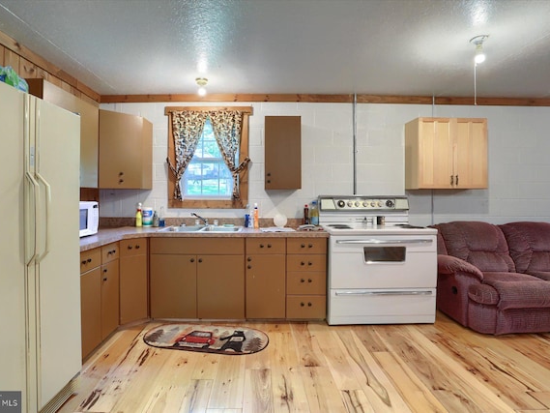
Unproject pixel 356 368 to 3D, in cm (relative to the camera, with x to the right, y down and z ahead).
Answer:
(57, 115, 206)

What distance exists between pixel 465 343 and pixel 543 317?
0.75 m

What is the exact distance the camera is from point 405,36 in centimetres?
217

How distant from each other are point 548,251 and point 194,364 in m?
3.74

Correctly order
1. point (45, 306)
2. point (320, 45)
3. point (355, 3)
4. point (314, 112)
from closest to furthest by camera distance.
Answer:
point (45, 306)
point (355, 3)
point (320, 45)
point (314, 112)

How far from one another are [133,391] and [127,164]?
2049 mm

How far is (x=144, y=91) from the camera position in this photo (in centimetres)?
316

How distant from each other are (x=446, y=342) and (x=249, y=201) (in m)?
2.28

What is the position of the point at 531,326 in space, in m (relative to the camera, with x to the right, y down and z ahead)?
(2.20, 1.03, 2.55)

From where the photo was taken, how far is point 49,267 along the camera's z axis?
148cm

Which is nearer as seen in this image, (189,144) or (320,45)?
(320,45)

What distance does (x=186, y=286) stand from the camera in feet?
8.85

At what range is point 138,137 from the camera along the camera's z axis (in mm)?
2943

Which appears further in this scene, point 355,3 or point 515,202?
point 515,202

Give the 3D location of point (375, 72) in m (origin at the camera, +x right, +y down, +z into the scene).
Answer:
(0.96, -1.29, 2.78)

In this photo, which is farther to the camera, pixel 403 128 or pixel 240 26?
pixel 403 128

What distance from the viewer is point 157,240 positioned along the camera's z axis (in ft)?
8.80

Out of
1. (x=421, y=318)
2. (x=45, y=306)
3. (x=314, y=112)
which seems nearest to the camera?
(x=45, y=306)

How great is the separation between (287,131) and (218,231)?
1281mm

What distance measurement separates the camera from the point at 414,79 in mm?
2983

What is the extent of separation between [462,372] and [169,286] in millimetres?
2423

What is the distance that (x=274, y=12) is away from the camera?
6.05 feet

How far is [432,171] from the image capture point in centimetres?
318
